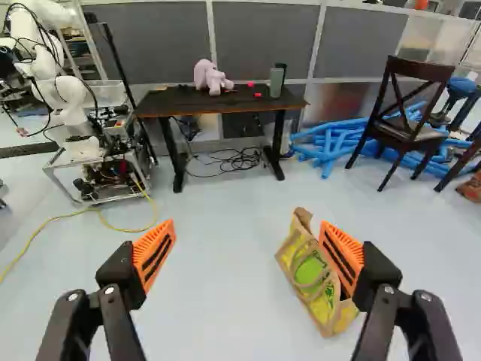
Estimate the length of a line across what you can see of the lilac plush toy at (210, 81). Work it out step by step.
Real size ≈ 26.3 cm
Edges: (195, 65), (220, 91)
Apparent size = √((220 − 195)² + (91 − 65)²) = 36 px
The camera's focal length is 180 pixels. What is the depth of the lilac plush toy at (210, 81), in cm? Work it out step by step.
Depth = focal length × real size ÷ apparent size = 180 × 26.3 ÷ 36 = 131.5 cm
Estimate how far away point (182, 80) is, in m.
1.466
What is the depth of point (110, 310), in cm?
9.4
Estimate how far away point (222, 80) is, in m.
1.296
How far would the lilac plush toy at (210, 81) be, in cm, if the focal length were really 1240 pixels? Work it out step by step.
Depth = focal length × real size ÷ apparent size = 1240 × 26.3 ÷ 36 = 905.9 cm
